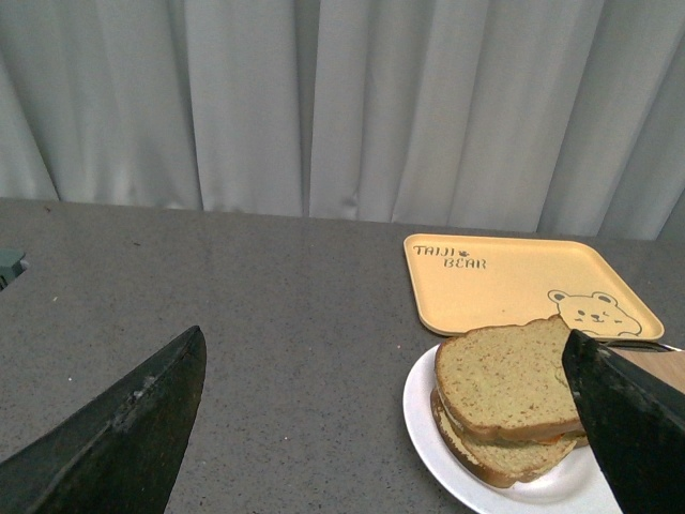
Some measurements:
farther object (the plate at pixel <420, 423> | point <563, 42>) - Point <563, 42>.
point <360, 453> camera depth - 37.5 cm.
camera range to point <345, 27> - 56.7 cm.
